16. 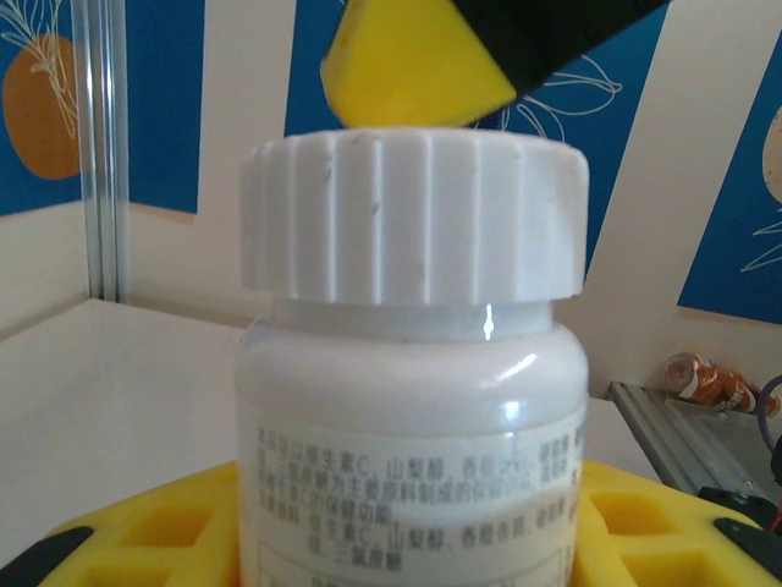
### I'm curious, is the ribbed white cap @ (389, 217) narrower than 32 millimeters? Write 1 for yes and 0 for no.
1

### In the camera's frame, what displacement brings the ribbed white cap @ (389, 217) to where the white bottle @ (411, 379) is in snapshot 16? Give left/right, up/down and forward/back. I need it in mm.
Right: 2 millimeters / down: 14 millimeters / forward: 1 millimeter.

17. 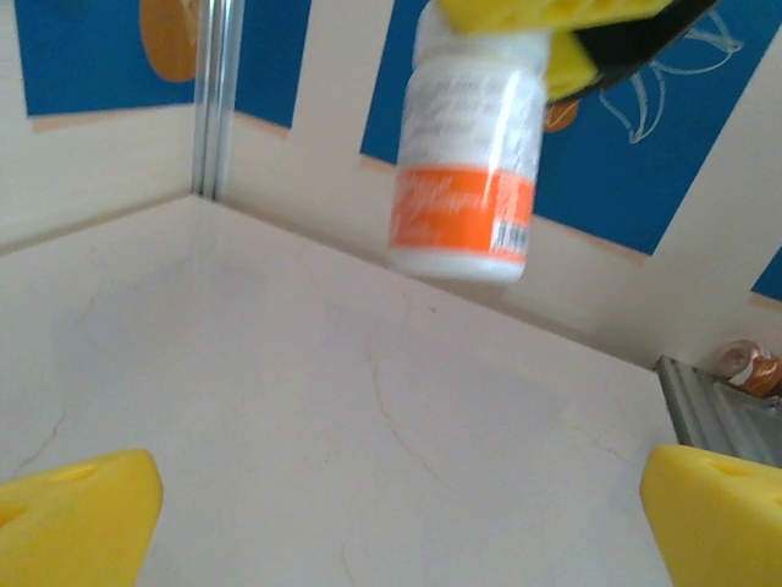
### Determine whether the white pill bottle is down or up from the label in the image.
Up.

